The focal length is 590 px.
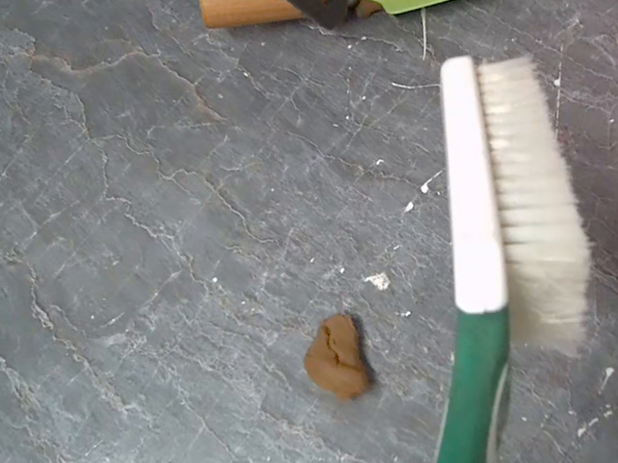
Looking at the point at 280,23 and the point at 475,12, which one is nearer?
the point at 475,12

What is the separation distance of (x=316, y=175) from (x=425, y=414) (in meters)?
0.126

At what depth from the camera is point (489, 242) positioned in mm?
110

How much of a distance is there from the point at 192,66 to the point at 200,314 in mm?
145

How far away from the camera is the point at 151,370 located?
0.955 ft

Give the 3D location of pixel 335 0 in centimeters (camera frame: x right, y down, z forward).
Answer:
(1.6, -11.6, 32.0)

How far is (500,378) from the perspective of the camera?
0.320ft

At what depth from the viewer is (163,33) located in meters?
0.385

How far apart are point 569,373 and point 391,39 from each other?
0.202 meters

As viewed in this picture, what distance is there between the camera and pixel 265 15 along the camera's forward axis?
34.4cm

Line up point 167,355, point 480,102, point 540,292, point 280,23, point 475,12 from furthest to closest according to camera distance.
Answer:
point 280,23 → point 475,12 → point 167,355 → point 480,102 → point 540,292

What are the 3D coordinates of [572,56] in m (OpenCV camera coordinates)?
(0.146, -0.091, 0.304)

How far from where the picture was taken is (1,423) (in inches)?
11.82

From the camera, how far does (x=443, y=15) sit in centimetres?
33.9

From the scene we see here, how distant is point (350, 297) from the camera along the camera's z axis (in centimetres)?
27.9

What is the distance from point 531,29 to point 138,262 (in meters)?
0.239

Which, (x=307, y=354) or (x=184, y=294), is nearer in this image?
(x=307, y=354)

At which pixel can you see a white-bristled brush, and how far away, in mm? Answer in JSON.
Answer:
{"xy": [521, 200], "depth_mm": 121}
